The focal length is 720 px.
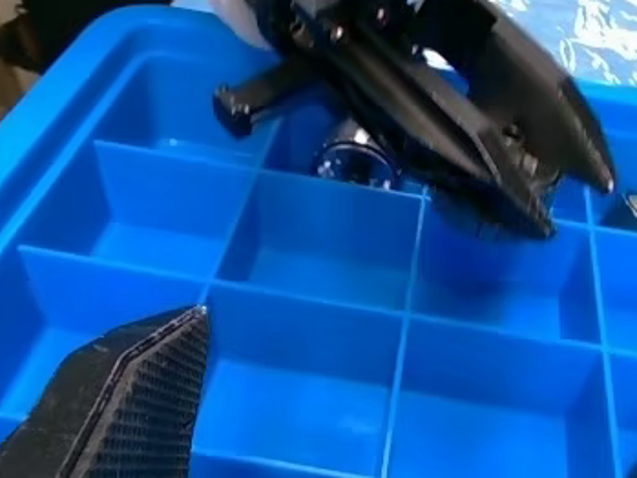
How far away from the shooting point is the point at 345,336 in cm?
20.0

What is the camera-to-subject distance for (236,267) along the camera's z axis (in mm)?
222

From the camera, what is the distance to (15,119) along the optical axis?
220 millimetres

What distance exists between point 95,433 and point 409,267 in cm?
17.7

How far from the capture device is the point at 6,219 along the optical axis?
0.662 feet

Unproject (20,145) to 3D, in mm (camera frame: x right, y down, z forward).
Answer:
(-85, -27, 212)

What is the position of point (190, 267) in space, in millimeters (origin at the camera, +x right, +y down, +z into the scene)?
(-41, 9, 238)

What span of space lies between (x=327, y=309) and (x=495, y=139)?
0.209 ft

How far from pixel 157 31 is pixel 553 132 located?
143 millimetres

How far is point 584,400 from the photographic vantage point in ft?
0.623

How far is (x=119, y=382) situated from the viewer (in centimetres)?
7.6

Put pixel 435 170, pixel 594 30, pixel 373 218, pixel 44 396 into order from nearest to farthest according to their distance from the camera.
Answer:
pixel 44 396, pixel 435 170, pixel 373 218, pixel 594 30

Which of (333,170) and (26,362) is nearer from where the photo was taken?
(26,362)

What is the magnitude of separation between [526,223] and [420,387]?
2.40 inches

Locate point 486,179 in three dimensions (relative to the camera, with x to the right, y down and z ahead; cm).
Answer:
(4.0, -1.4, 17.0)

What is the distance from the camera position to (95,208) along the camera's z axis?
23.8 cm

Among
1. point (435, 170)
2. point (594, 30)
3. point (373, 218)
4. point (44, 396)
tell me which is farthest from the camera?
point (594, 30)

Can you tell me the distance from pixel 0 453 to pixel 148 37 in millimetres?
210

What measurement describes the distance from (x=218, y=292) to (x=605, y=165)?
0.107m

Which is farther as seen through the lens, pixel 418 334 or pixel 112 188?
pixel 112 188

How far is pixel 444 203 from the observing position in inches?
7.50

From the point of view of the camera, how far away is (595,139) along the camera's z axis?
0.177m
